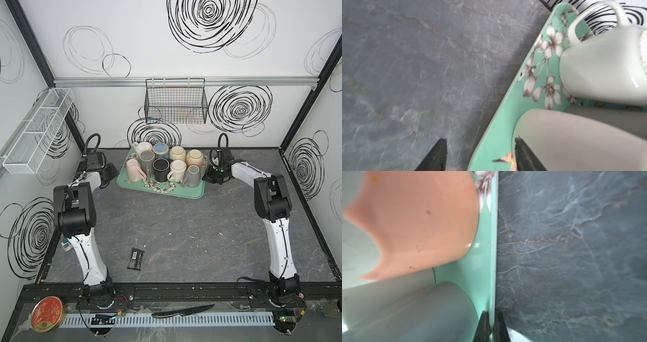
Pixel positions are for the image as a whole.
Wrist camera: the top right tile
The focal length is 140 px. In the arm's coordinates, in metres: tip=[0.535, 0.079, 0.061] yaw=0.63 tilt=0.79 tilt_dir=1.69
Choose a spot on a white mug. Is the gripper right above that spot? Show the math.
White mug: pixel (608, 67)
Spot straight below the gripper: (459, 127)
Gap right in the picture ~ 0.141 m
Gap up in the picture ~ 0.057 m
Picture right, in the arm's axes = (cos(yaw), sin(yaw)) = (cos(0.63), sin(0.63)) = (0.808, 0.589)
Picture up, in the arm's axes = (-sin(yaw), cos(yaw)) = (-0.589, 0.808)
Move = gap right * picture right + gap up * picture up = 0.141 * (0.808, 0.589) + 0.057 * (-0.589, 0.808) = (0.080, 0.129) m
Target = tip + move = (0.535, 0.079) + (0.080, 0.129) = (0.615, 0.208) m
Length of the move = sqrt(0.080**2 + 0.129**2) = 0.152 m
Lined up (within 0.02 m)? 0.152 >= 0.02, so no
